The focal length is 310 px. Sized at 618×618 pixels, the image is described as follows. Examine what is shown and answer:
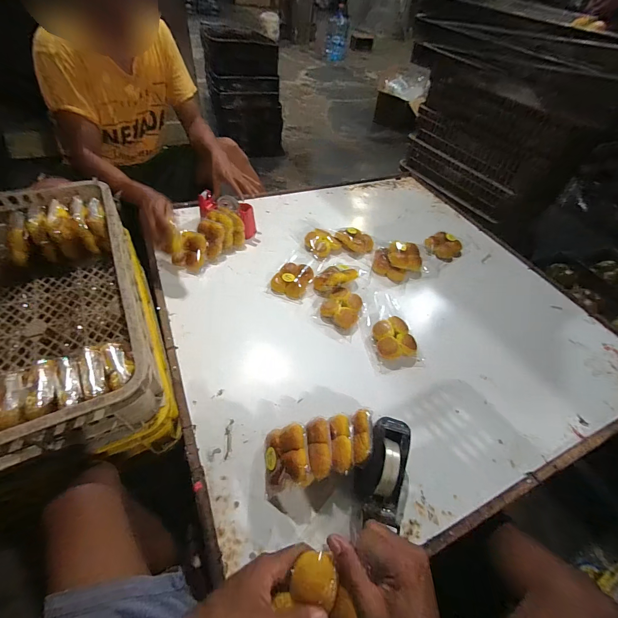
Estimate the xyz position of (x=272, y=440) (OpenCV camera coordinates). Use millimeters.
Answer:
(-72, 260, 611)

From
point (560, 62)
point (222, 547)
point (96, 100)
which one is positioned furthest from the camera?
point (560, 62)

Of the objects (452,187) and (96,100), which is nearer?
(96,100)

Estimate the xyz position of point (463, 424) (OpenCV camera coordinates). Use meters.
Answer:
(0.363, 0.270, 0.724)

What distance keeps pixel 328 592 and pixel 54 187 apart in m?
0.97

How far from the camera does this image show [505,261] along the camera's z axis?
1.05 metres

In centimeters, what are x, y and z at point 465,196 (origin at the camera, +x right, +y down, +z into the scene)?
(68.0, -48.8, 134.0)

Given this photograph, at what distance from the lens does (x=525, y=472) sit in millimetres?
643

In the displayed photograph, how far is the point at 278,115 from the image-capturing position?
188.4 cm

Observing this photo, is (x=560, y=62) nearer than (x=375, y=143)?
Yes

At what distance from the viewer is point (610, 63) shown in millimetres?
984

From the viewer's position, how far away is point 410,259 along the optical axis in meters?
1.00

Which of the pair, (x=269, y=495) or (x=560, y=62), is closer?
(x=269, y=495)

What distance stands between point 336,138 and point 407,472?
2.20m

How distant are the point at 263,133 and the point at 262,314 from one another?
1553 millimetres

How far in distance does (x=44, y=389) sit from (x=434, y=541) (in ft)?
2.28

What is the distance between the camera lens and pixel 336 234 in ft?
3.52

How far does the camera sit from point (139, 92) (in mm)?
969

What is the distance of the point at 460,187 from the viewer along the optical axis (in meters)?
1.35

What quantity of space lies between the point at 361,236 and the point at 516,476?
78.3cm

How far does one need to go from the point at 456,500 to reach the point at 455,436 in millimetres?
138

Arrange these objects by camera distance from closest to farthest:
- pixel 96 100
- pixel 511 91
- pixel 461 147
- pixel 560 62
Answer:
pixel 96 100
pixel 560 62
pixel 511 91
pixel 461 147

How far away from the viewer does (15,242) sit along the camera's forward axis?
0.68 metres
